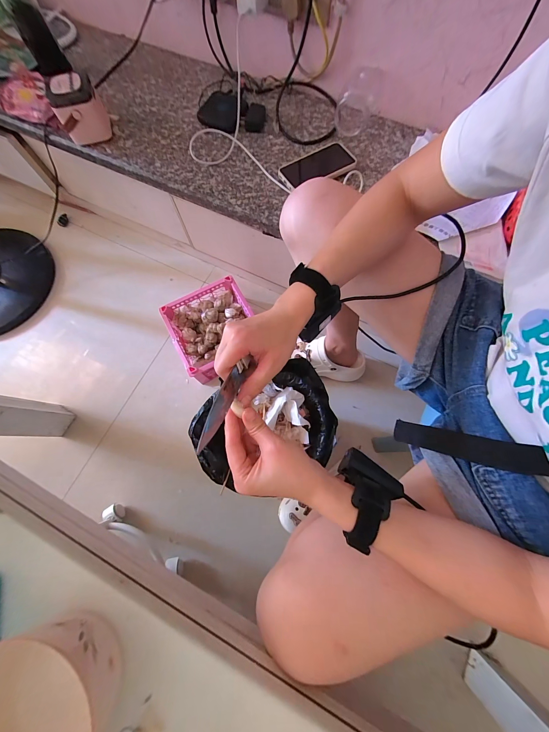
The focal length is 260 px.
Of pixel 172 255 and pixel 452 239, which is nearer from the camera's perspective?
pixel 452 239

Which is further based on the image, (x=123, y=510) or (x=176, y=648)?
(x=123, y=510)

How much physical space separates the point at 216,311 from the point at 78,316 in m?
0.501

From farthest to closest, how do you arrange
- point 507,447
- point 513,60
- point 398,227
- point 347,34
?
point 347,34 > point 513,60 > point 398,227 > point 507,447

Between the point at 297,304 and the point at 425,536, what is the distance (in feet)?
0.855

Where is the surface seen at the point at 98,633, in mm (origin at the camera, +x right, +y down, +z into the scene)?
(-138, 210, 207)

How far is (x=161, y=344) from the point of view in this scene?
0.810 m

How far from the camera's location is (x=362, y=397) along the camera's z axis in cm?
75.6

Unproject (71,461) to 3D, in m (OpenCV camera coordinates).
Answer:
(-0.584, 0.275, 0.757)

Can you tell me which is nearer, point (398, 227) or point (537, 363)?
point (537, 363)

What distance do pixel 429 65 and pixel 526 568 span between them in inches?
34.11

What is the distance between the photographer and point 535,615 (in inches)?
8.19

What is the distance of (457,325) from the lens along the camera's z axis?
14.09 inches

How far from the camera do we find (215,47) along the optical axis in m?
0.664

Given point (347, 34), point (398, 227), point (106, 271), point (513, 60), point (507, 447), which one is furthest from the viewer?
point (106, 271)

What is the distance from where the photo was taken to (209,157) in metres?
0.609

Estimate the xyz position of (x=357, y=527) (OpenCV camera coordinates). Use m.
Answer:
(0.079, 0.153, 0.249)

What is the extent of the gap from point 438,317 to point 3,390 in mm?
1121

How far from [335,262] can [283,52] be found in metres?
0.781

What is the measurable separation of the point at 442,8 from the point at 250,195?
0.467m

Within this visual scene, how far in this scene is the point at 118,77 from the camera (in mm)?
691

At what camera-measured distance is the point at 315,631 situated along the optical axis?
0.231m

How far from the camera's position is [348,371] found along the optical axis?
702 mm
